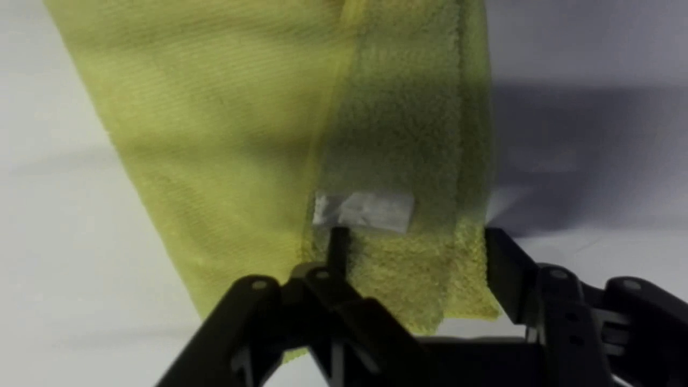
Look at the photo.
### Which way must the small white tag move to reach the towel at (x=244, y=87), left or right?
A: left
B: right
A: left

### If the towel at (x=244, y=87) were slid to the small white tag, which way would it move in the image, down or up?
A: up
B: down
B: down

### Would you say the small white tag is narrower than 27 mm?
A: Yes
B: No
A: Yes

